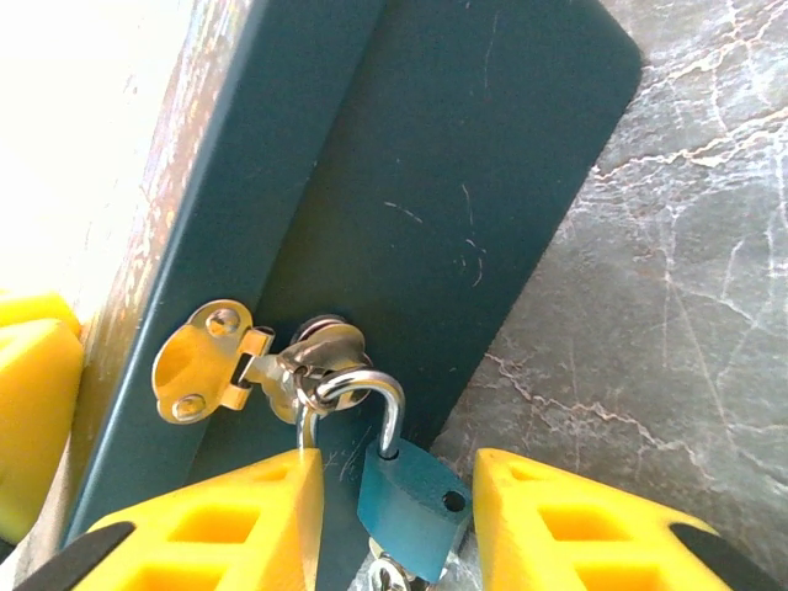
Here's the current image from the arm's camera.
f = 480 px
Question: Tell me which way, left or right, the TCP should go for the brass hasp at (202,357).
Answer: left

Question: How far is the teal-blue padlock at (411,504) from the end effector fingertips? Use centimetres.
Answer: about 1.1 cm

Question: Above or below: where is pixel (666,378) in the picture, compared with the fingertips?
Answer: above

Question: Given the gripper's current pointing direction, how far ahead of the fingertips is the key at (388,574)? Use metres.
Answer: about 0.009 m

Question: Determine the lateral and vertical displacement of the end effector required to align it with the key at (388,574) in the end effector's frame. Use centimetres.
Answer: 0.3 cm to the left / 4.5 cm down

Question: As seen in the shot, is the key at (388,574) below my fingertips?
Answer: yes

